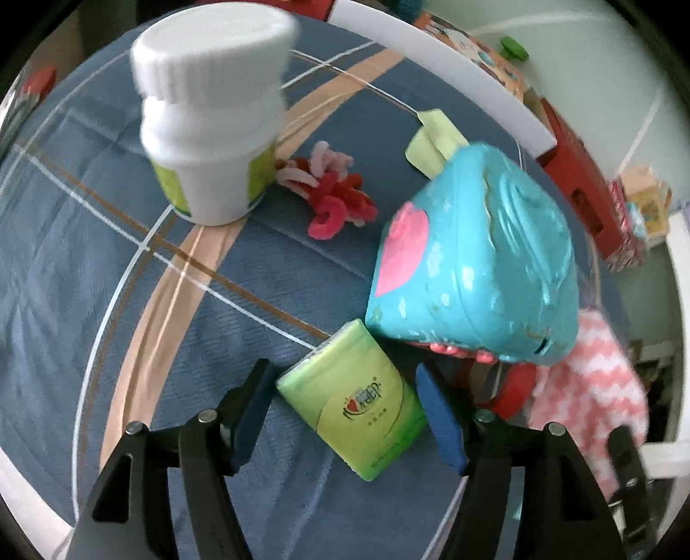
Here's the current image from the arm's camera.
How far does the point at (x=406, y=466) lie from the point of view of this shot? A rough figure will do. Use a full sentence.

The distance from the camera to the point at (x=406, y=466) comes out to 5 in.

How far is the point at (x=191, y=308) from where the picture was taken? A rough figure will do. Tell me briefly.

The point at (x=191, y=308) is at a depth of 4 in.

distance camera the point at (x=442, y=379)
A rough figure will do. Use a full sentence.

In camera coordinates, the point at (x=442, y=379) has a depth of 4 in.

Which is nearer to the camera, would you say: the point at (x=527, y=138) or the point at (x=216, y=219)? Use a full sentence.

Measured from the camera, the closer of the point at (x=527, y=138) and the point at (x=216, y=219) is the point at (x=216, y=219).

